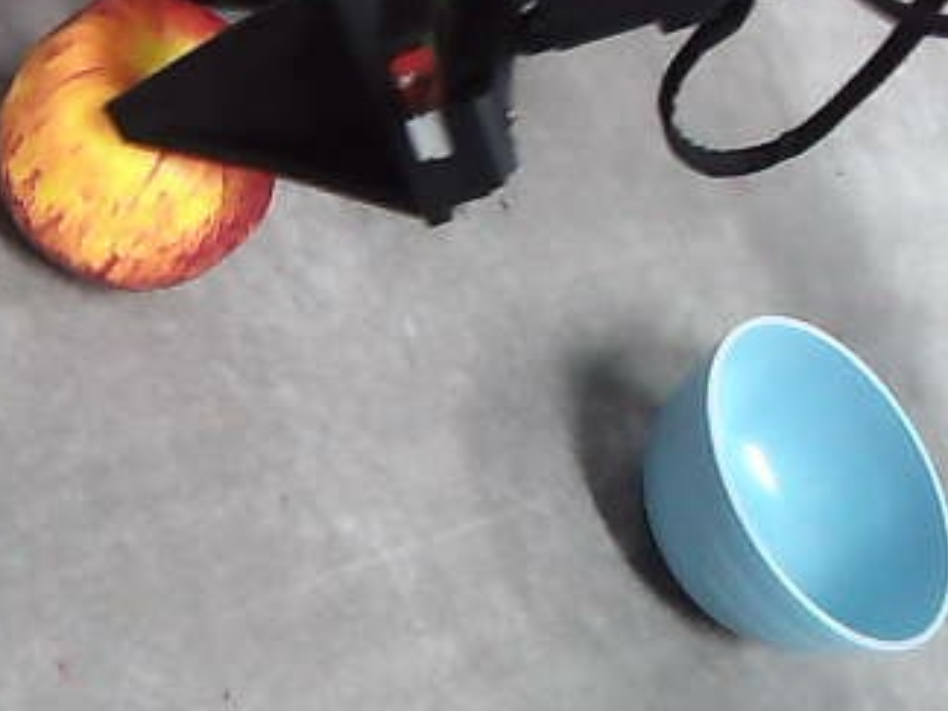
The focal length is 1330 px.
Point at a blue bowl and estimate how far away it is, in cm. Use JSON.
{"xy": [803, 487], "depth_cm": 50.8}
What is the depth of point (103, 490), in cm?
35.6
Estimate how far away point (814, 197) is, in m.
0.64
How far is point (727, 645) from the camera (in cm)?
47.5
